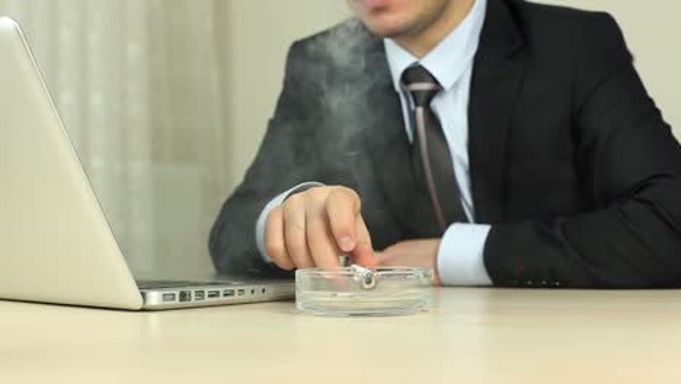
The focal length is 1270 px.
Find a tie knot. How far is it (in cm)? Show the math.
Position in the image: (421, 85)
Edges: (409, 69), (431, 101)
Span in pixels = sqrt((431 - 409)^2 + (101 - 69)^2) = 39 px
Real span: about 6.2 cm
Depth = focal length * real span / span in pixels = 1270 * 6.2 / 39 = 201.9 cm
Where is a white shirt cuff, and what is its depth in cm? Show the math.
Position in the image: (267, 214)
Edges: (256, 243), (301, 184)
Span in pixels = sqrt((301 - 256)^2 + (243 - 184)^2) = 74 px
Real span: about 8.1 cm
Depth = focal length * real span / span in pixels = 1270 * 8.1 / 74 = 139.0 cm
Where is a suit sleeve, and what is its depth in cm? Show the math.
Position in the image: (267, 178)
Edges: (229, 268), (299, 44)
Span in pixels = sqrt((299 - 229)^2 + (268 - 44)^2) = 235 px
Real span: about 29.2 cm
Depth = focal length * real span / span in pixels = 1270 * 29.2 / 235 = 157.8 cm
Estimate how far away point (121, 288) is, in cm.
108.8
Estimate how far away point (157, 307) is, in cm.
110.4
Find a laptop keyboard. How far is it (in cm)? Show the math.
Position in the image: (179, 284)
Edges: (137, 285), (233, 282)
Span in pixels = sqrt((233 - 137)^2 + (285 - 282)^2) = 96 px
Real span: about 8.8 cm
Depth = focal length * real span / span in pixels = 1270 * 8.8 / 96 = 116.4 cm
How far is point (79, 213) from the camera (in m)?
1.063
